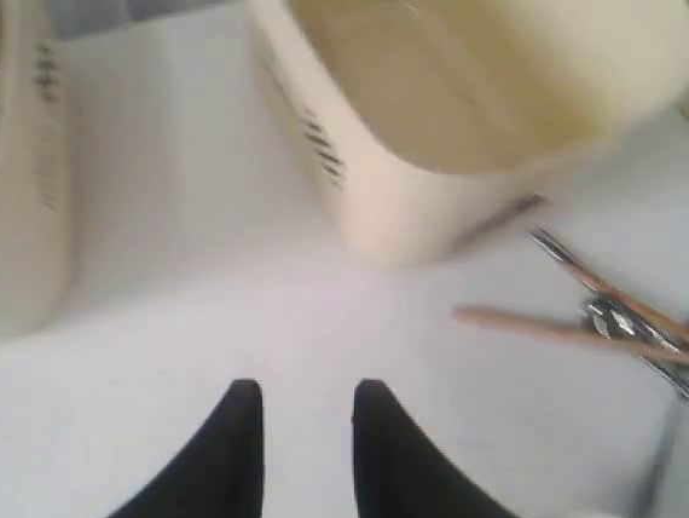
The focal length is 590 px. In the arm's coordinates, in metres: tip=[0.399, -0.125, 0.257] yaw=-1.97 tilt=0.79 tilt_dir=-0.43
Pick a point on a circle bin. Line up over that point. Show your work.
Circle bin: pixel (435, 115)
Spot straight below the gripper: (289, 496)
Offset right in the image ≈ 0.106 m
Offset up in the image ≈ 0.266 m
Image right, in the arm's axes = (cos(yaw), sin(yaw)) = (cos(-1.97), sin(-1.97)) = (-0.389, -0.921)
Image up, in the arm's axes = (-sin(yaw), cos(yaw)) = (0.921, -0.389)
Move = offset right * image right + offset up * image up = 0.106 * (-0.389, -0.921) + 0.266 * (0.921, -0.389) = (0.204, -0.201) m
New position = tip + move = (0.399, -0.125) + (0.204, -0.201) = (0.603, -0.326) m
Distance to move = sqrt(0.204^2 + (-0.201)^2) = 0.286 m
Lined up before moving (within 0.02 m)? 0.286 >= 0.02, so no
